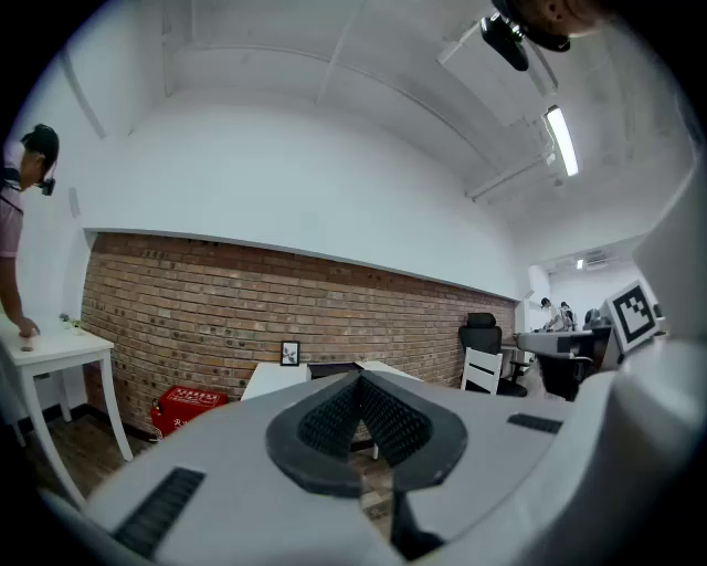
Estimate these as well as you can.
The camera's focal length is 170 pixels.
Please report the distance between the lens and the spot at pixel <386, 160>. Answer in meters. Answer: Judging by eye, the spot at pixel <386, 160> is 1.34 meters from the camera.
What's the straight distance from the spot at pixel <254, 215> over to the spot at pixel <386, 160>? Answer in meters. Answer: The spot at pixel <254, 215> and the spot at pixel <386, 160> are 1.26 meters apart.
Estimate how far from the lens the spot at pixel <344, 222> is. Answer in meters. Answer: From the lens, the spot at pixel <344, 222> is about 1.05 meters away.
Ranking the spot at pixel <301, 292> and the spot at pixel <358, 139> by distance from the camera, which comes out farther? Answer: Between the spot at pixel <301, 292> and the spot at pixel <358, 139>, the one lying at greater depth is the spot at pixel <358, 139>.
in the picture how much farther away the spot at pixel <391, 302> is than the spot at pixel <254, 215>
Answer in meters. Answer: The camera's distance to the spot at pixel <391, 302> is greater than its distance to the spot at pixel <254, 215> by 0.45 meters.
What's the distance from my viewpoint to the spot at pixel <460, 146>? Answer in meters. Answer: From the lens, the spot at pixel <460, 146> is about 1.48 meters away.
